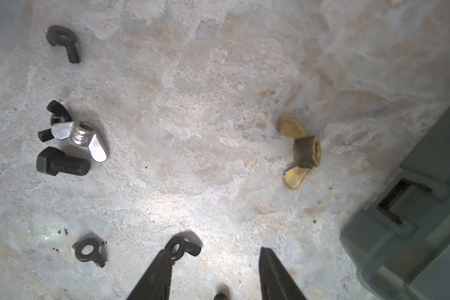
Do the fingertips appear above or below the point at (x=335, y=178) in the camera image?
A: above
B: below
B
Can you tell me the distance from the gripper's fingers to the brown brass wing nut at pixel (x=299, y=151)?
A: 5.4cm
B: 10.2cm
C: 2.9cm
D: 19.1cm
B
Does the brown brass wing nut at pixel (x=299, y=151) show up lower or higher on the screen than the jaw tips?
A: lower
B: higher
B
